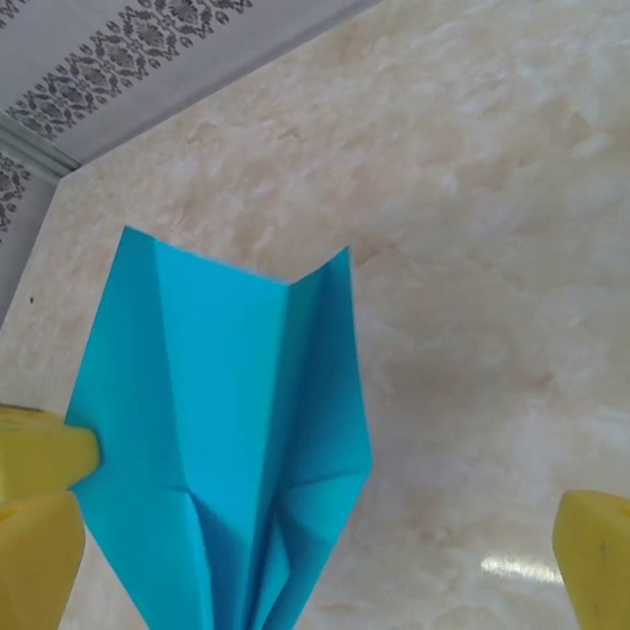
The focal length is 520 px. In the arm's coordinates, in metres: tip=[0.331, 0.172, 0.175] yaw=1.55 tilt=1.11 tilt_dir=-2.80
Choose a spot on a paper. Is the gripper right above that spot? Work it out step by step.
Paper: at (218, 394)
Where the gripper would land: (553, 575)
Error right in the image ≈ -0.067 m
Error up in the image ≈ 0.053 m
Image right, in the arm's axes = (cos(yaw), sin(yaw)) = (cos(1.55), sin(1.55)) = (0.021, 1.000)
Image up, in the arm's axes = (-sin(yaw), cos(yaw)) = (-1.000, 0.021)
Move = error right × image right + error up × image up = -0.067 × (0.021, 1.000) + 0.053 × (-1.000, 0.021) = (-0.054, -0.066) m
Goal = tip + move = (0.331, 0.172) + (-0.054, -0.066) = (0.277, 0.106) m
Distance to move = √((-0.054)² + (-0.066)²) = 0.085 m
Lined up (within 0.02 m)? 0.085 ≥ 0.02, so no
